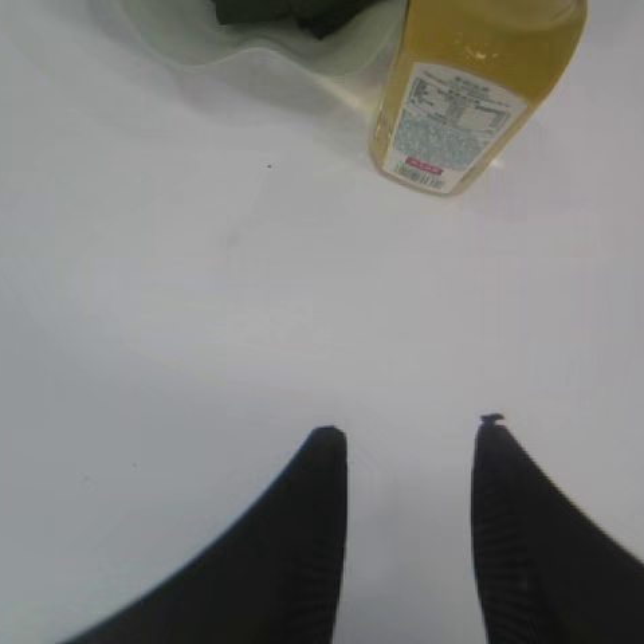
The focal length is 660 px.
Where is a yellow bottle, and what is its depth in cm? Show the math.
Position in the image: (472, 81)
Opposite edges: (392, 66), (540, 105)
Size in pixels = sqrt((540 - 392)^2 + (105 - 66)^2) = 153 px
True size ≈ 5.7 cm
Distance = focal length * true size / size in pixels = 660 * 5.7 / 153 = 24.6 cm
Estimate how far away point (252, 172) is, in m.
0.334
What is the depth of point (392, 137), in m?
0.297
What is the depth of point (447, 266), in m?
0.345
